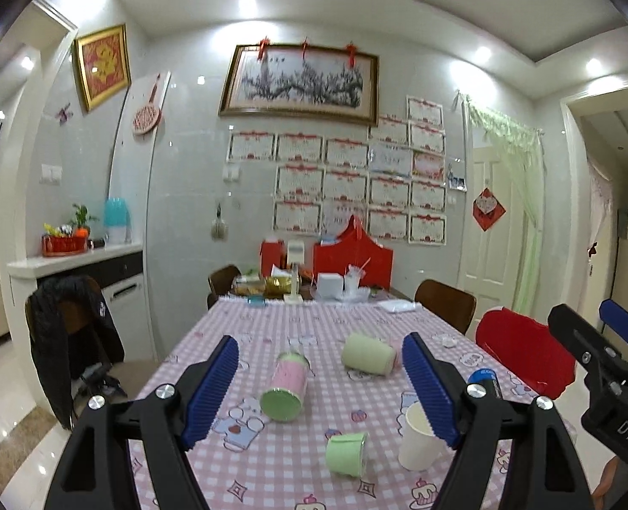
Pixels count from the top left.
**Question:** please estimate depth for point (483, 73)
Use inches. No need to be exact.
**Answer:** 56 inches

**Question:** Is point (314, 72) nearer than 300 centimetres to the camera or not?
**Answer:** Yes

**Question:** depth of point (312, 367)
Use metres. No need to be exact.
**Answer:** 0.53 metres

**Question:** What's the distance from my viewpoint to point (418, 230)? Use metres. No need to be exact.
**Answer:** 1.52 metres

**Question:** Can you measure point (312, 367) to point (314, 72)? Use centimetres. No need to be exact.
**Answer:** 161 centimetres

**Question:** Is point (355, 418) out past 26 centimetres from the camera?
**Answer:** Yes

